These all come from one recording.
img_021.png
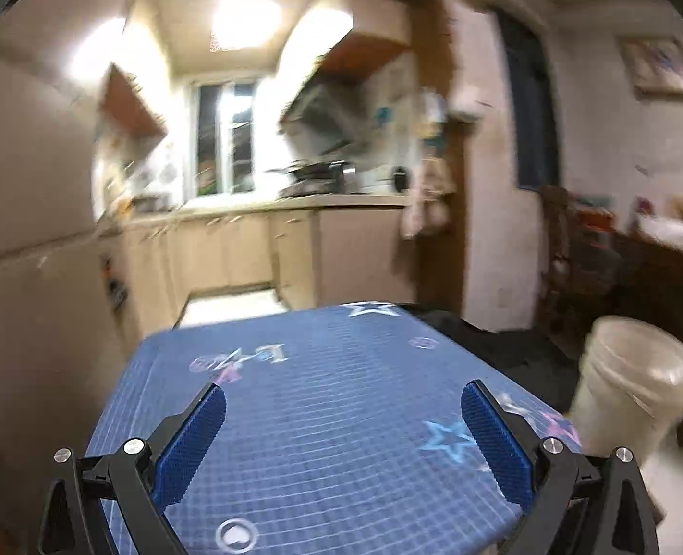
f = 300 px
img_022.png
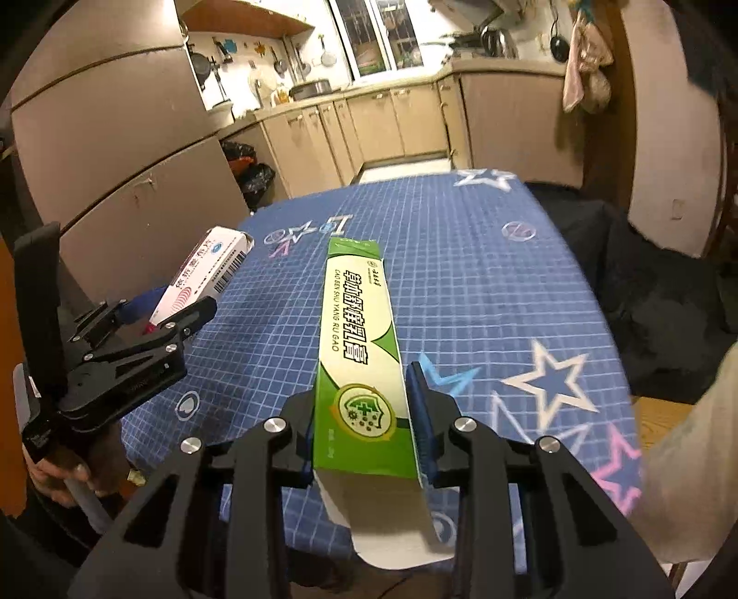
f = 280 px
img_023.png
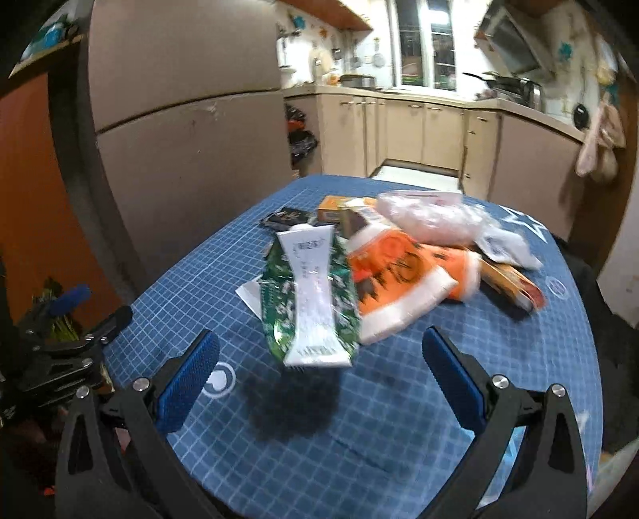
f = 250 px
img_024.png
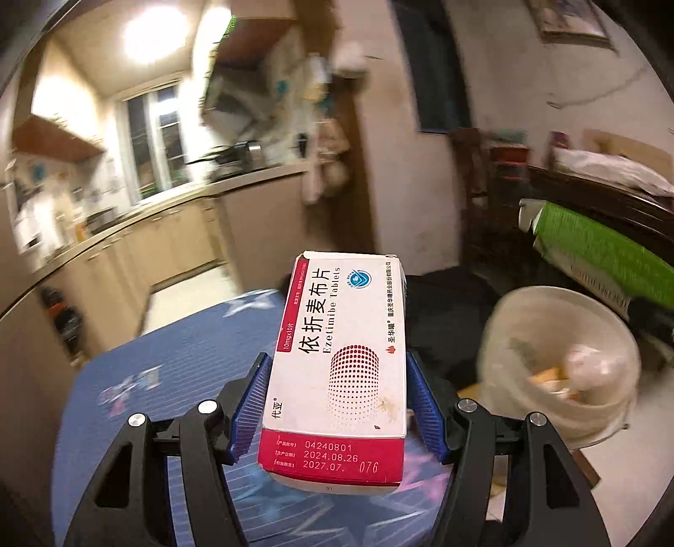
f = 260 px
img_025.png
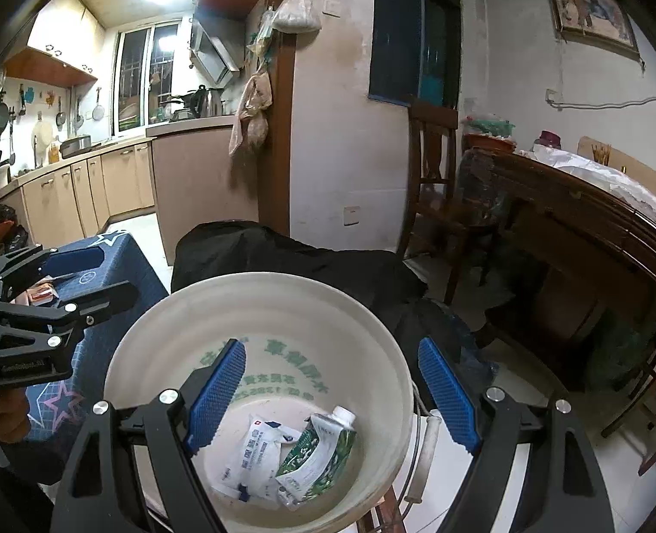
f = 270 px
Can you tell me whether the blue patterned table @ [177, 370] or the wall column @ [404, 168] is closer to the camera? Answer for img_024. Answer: The blue patterned table is nearer.
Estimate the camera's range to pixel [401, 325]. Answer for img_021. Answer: Around 0.59 m.
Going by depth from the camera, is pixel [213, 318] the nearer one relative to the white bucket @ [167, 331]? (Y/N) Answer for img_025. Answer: N
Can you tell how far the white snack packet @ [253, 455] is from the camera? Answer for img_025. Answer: It's 0.25 m away.
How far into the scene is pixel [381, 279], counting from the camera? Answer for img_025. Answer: Its depth is about 1.03 m.
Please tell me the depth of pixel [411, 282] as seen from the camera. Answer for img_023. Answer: 0.19 m.
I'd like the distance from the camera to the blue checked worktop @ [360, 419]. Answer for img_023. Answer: It's about 0.15 m away.
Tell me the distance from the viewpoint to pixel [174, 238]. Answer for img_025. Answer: Approximately 1.13 m.
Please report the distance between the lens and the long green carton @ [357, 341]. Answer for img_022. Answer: I'd estimate 0.12 m.
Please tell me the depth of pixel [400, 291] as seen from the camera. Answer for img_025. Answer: Approximately 1.01 m.
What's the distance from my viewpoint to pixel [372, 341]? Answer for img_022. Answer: Roughly 0.12 m from the viewpoint.
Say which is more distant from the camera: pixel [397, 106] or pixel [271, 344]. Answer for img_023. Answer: Pixel [397, 106] is further.
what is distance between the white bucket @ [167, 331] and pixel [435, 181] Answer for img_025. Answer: roughly 1.39 m
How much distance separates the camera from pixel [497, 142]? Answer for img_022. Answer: Pixel [497, 142] sits about 0.87 m away.
